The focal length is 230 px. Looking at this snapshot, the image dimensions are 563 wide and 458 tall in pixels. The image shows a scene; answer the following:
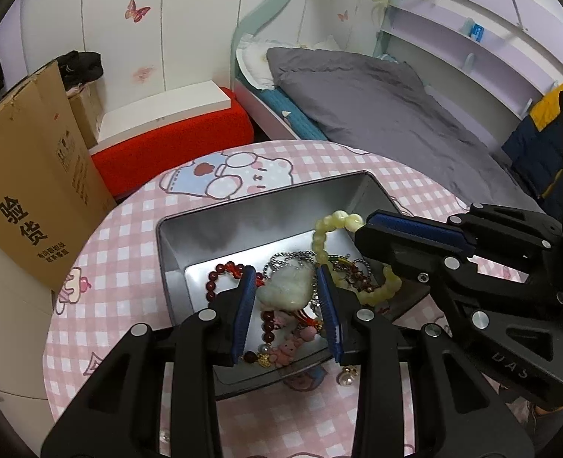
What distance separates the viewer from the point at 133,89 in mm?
825

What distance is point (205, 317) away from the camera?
7.6cm

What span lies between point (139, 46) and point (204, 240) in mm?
1165

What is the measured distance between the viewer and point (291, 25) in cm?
92.3

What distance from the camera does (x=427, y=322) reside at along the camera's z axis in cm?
16.0

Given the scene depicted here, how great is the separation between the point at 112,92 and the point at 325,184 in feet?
4.074

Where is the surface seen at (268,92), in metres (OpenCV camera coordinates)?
(-0.059, -0.596, 0.890)

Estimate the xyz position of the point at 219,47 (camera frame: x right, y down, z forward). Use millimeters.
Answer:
(-329, -930, 890)

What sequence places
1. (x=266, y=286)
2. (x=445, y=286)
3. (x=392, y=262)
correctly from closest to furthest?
(x=445, y=286)
(x=392, y=262)
(x=266, y=286)

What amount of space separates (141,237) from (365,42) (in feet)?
6.026

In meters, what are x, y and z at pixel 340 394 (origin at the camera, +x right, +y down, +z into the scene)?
(0.040, 0.117, 0.128)

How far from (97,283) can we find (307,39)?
1.517 metres

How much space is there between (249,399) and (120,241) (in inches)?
6.41

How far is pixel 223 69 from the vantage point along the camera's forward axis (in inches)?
39.93

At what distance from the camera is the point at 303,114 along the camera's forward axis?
0.806 metres

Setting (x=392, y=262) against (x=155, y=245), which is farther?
(x=155, y=245)

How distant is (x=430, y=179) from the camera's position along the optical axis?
27.0cm

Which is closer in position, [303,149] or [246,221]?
[246,221]

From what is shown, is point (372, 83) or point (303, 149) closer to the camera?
point (303, 149)

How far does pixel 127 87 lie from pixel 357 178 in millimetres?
1232

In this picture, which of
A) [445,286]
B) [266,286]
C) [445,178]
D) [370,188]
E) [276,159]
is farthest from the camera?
[445,178]

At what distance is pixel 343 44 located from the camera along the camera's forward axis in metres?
1.150

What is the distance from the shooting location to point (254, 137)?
1100 millimetres
